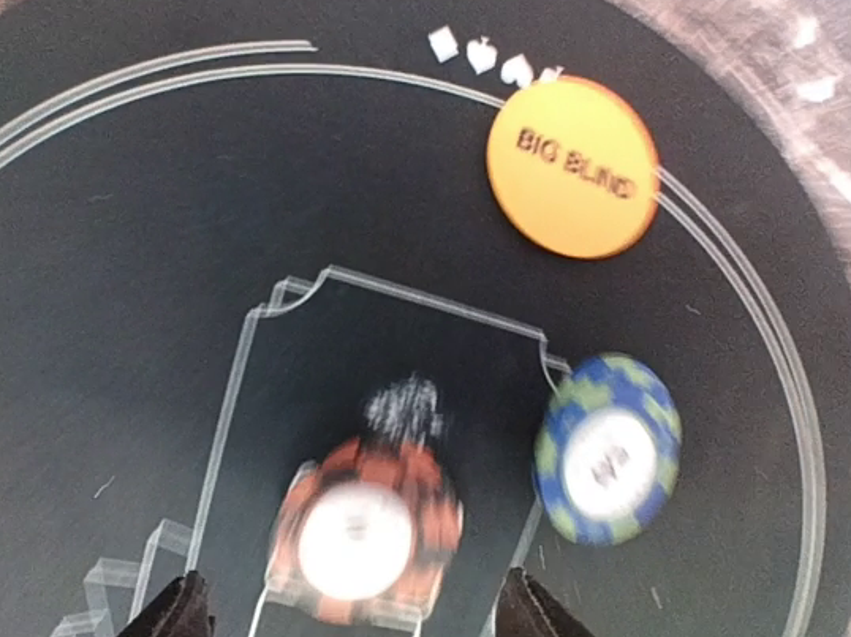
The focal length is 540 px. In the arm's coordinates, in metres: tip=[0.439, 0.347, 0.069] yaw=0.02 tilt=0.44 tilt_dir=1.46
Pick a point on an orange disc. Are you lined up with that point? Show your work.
Orange disc: at (573, 160)
Where the gripper would land: (348, 549)
Gap right in the picture ≈ 0.060 m
Gap up in the picture ≈ 0.096 m
Picture right, in the arm's axes = (cos(yaw), sin(yaw)) = (cos(0.02), sin(0.02)) = (1.000, 0.020)
Picture up, in the arm's axes = (-sin(yaw), cos(yaw)) = (-0.020, 1.000)
Move = gap right · picture right + gap up · picture up = 0.060 · (1.000, 0.020) + 0.096 · (-0.020, 1.000) = (0.058, 0.097) m
Goal = tip + move = (0.439, 0.347) + (0.058, 0.097) = (0.497, 0.444) m
Distance to move = √(0.058² + 0.097²) = 0.113 m
Lined up (within 0.02 m)? 0.113 ≥ 0.02, so no
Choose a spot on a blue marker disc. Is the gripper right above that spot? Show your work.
Blue marker disc: at (608, 444)
Where the gripper would land: (348, 549)
Gap right in the picture ≈ 0.064 m
Gap up in the picture ≈ 0.023 m
Picture right, in the arm's axes = (cos(yaw), sin(yaw)) = (cos(0.02), sin(0.02)) = (1.000, 0.020)
Picture up, in the arm's axes = (-sin(yaw), cos(yaw)) = (-0.020, 1.000)
Move = gap right · picture right + gap up · picture up = 0.064 · (1.000, 0.020) + 0.023 · (-0.020, 1.000) = (0.064, 0.024) m
Goal = tip + move = (0.439, 0.347) + (0.064, 0.024) = (0.503, 0.371) m
Distance to move = √(0.064² + 0.024²) = 0.068 m
Lined up (within 0.02 m)? 0.068 ≥ 0.02, so no
